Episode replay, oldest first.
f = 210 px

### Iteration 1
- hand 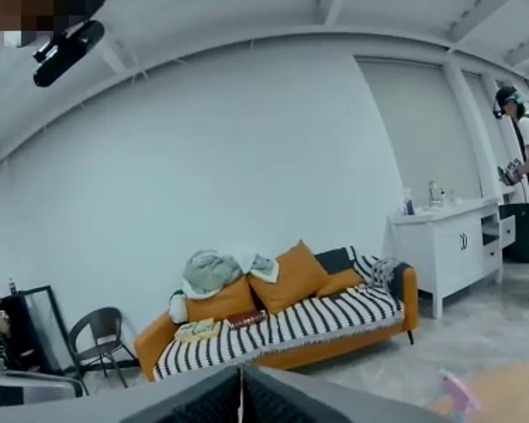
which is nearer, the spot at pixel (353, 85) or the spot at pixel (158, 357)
The spot at pixel (158, 357)
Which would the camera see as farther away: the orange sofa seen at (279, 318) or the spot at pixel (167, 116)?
The spot at pixel (167, 116)

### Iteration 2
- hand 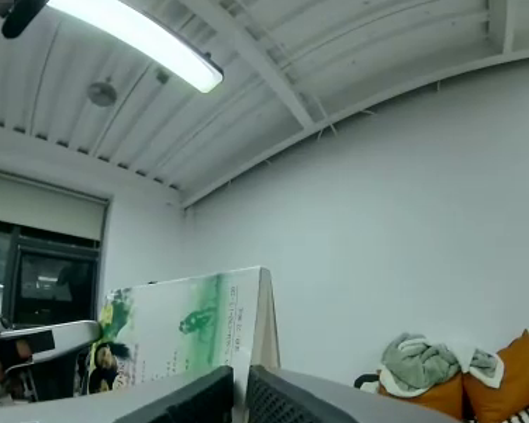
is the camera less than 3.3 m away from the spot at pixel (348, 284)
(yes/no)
Yes

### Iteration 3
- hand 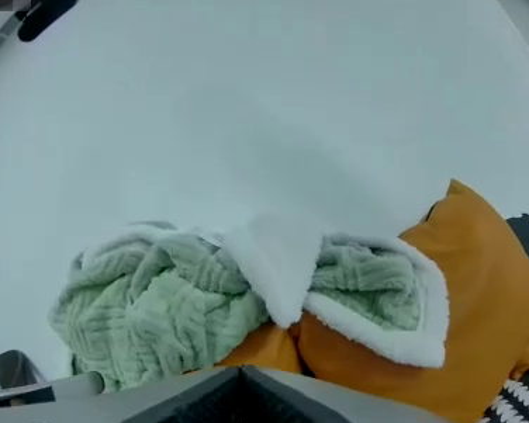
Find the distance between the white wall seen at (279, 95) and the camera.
0.54 m
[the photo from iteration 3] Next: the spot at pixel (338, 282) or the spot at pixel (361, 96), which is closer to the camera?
The spot at pixel (338, 282)
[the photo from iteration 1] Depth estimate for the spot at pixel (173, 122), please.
1.80 m
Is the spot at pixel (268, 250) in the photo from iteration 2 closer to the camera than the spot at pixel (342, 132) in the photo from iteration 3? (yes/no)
No
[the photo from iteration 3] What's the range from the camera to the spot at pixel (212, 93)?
0.54 m
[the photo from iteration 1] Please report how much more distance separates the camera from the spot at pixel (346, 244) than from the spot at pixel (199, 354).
0.84 m
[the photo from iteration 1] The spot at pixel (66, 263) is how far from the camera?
1.55 m
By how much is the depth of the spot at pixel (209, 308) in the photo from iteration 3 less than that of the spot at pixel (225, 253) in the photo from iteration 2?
2.07 m
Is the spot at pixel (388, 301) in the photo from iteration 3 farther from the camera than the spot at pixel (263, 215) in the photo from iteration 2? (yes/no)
No
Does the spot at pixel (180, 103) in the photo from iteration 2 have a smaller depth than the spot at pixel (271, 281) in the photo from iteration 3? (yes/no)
No
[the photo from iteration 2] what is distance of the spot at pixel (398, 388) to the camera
0.82 m
